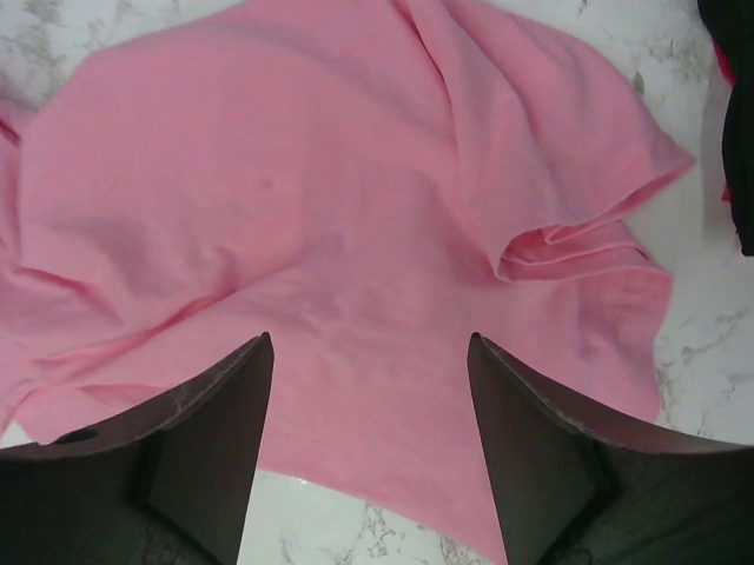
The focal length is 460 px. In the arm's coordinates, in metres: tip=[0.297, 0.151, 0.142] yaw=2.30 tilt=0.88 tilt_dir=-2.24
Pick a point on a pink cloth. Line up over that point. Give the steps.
Pink cloth: pixel (365, 181)
Where the gripper would land: (417, 317)
Error right in the picture ≈ -0.031 m
Error up in the picture ≈ 0.084 m
Picture right, in the arm's axes = (cos(yaw), sin(yaw)) = (cos(2.30), sin(2.30)) = (-0.666, 0.746)
Picture up, in the arm's axes = (-sin(yaw), cos(yaw)) = (-0.746, -0.666)
Move = error right × picture right + error up × picture up = -0.031 × (-0.666, 0.746) + 0.084 × (-0.746, -0.666) = (-0.042, -0.079) m
New position = tip + move = (0.297, 0.151) + (-0.042, -0.079) = (0.255, 0.072) m
Length of the move = √((-0.042)² + (-0.079)²) = 0.089 m
Lined up to begin with (within 0.02 m)? 0.089 ≥ 0.02, so no
